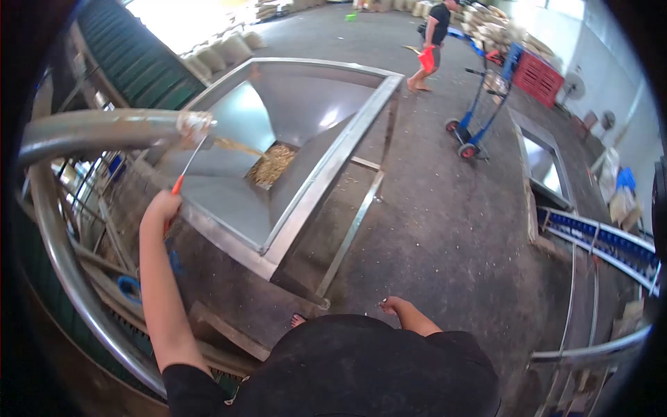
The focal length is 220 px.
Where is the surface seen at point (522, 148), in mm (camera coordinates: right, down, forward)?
(2196, -748, 1841)

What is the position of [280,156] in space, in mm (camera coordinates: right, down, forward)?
(-326, -280, 1063)

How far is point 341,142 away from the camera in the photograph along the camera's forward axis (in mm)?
577

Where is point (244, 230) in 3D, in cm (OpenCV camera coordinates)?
(-51.6, 10.8, 104.1)

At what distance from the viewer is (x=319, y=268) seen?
140.6cm

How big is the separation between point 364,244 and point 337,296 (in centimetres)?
42.4

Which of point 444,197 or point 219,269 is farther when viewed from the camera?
point 444,197

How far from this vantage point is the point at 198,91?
98.0 cm

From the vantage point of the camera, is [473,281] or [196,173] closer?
[196,173]

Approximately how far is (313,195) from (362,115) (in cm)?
32.9

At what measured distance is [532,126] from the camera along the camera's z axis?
1929 mm

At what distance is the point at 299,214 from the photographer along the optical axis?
18.56 inches

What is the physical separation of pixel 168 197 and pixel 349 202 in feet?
4.570

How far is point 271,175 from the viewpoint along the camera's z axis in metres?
1.074

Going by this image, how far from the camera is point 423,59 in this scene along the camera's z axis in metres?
1.765

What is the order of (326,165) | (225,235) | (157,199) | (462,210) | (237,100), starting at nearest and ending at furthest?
(157,199), (225,235), (326,165), (237,100), (462,210)

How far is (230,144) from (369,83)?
78.5 cm

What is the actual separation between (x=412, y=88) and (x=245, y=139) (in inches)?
81.76

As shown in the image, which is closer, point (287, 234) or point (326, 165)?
point (287, 234)

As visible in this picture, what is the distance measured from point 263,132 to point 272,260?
0.874 m

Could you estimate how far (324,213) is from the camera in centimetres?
157.4

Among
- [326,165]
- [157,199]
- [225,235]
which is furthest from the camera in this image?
[326,165]

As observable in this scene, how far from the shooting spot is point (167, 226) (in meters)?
0.338
